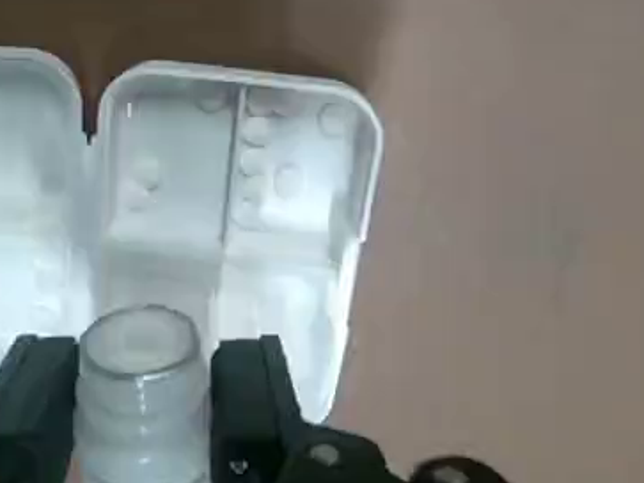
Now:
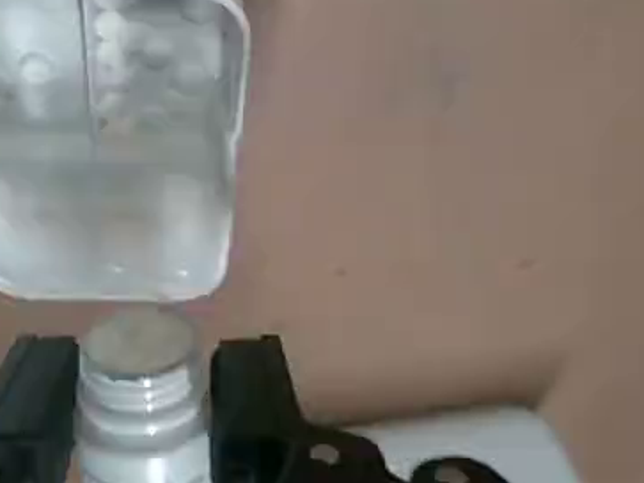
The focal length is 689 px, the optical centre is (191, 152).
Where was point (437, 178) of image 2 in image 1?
[555, 360]
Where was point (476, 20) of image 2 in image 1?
[591, 185]
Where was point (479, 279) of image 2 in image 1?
out of view
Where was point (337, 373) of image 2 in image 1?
out of view
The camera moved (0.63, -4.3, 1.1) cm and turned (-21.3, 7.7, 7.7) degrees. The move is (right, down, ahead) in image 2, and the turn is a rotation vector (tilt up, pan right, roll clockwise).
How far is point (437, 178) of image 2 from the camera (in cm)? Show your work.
Match in image 1: (555, 360)
Lens distortion: small
With the camera's turn undone = (555, 360) rotated by (21.3, -7.7, -7.7) degrees = (441, 54)
Disparity in y = 54 - 178 = -124 px
Pixels from centre = 54 - 152 = -98 px
Depth = (focal length × move down - pixels from centre × move ahead) / disparity = (689 × (-4.3) - (-98) × 1.1) / (-124) = (-2962.7 - (-107.8)) / (-124) = -2854.9 / (-124) = 23.0 cm
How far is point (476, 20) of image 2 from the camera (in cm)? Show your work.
Match in image 1: (591, 185)
Lens distortion: small
With the camera's turn undone = (591, 185) rotated by (21.3, -7.7, -7.7) degrees = (480, -122)
Disparity in y = -122 - 20 = -142 px
Pixels from centre = -122 - 152 = -274 px
Depth = (focal length × move down - pixels from centre × move ahead) / disparity = (689 × (-4.3) - (-274) × 1.1) / (-142) = (-2962.7 - (-301.4)) / (-142) = -2661.3 / (-142) = 18.7 cm
